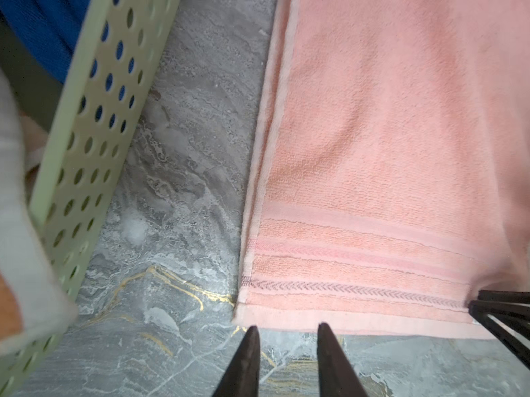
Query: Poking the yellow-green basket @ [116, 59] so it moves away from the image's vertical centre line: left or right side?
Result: right
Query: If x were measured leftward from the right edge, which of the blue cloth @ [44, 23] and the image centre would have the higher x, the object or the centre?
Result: the object
